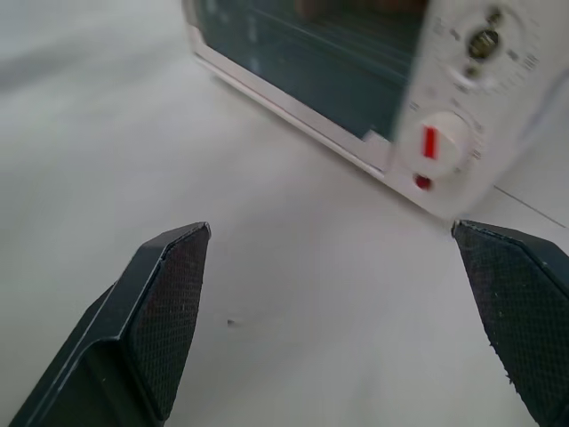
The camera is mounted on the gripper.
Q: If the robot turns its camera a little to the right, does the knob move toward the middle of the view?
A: yes
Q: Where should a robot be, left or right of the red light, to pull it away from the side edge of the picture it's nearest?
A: left
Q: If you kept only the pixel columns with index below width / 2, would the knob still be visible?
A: no
